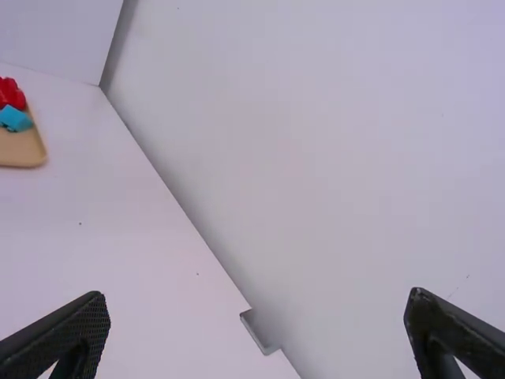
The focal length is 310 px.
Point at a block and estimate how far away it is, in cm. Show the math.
Location: (14, 120)
Edge pixels: (9, 130), (20, 111)
Apparent size = sqrt((20 - 9)^2 + (130 - 111)^2) = 22 px
Actual size ≈ 3.5 cm
Distance from the camera = focal length * actual size / apparent size = 310 * 3.5 / 22 = 49.3 cm
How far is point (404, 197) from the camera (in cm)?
33.9
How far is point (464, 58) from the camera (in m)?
0.304
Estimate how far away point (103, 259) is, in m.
0.389
